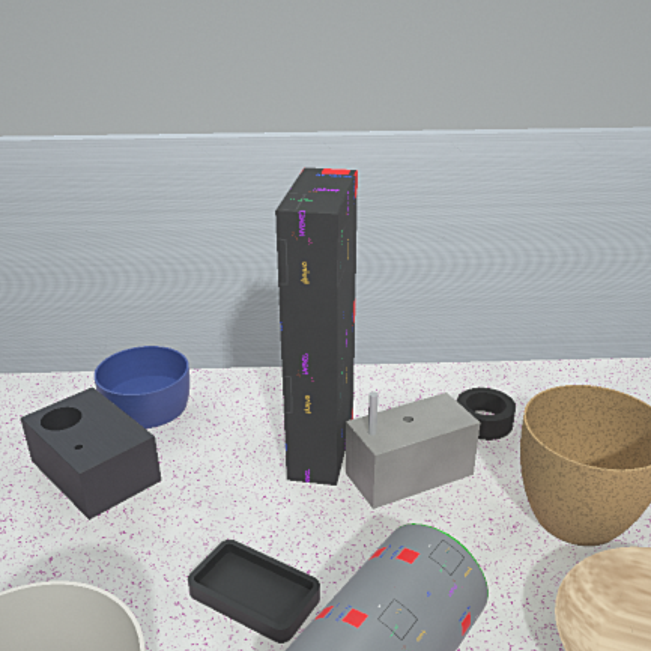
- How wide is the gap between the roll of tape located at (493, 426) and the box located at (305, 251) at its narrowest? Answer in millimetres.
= 83
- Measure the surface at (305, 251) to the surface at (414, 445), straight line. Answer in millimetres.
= 156
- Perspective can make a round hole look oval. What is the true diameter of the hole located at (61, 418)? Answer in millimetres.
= 29
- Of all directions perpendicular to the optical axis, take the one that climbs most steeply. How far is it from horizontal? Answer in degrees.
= 61
